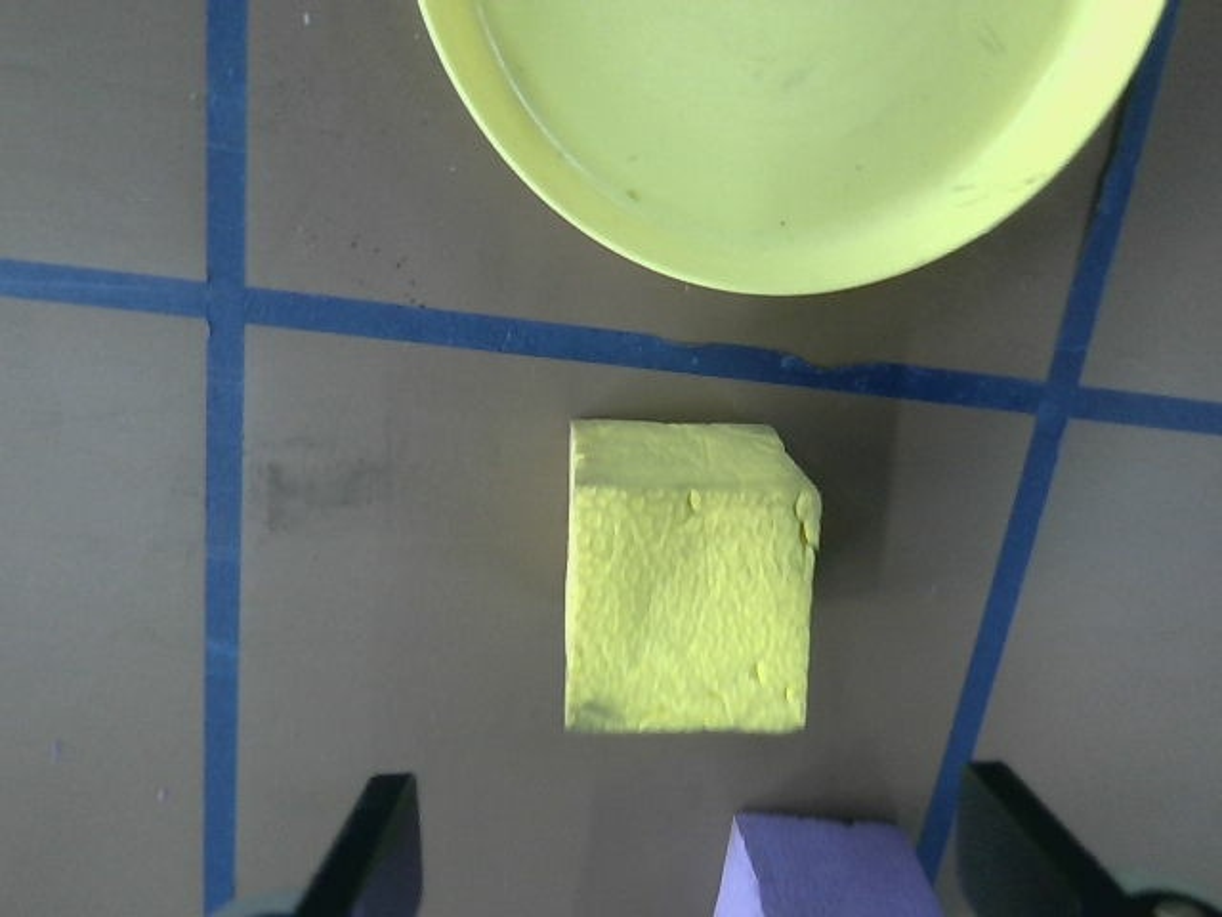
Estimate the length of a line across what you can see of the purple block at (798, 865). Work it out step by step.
Actual span ≈ 6.0 cm
Edges: (726, 865), (917, 865)
Apparent span = 917 − 726 = 191 px
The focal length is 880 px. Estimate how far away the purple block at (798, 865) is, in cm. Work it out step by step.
Depth = focal length × actual span / apparent span = 880 × 6.0 / 191 = 27.6 cm
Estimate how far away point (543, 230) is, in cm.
23.6
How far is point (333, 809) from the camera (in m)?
0.285
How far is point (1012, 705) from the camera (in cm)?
29.0
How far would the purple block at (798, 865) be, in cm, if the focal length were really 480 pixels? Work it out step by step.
Depth = focal length × actual span / apparent span = 480 × 6.0 / 191 = 15.1 cm
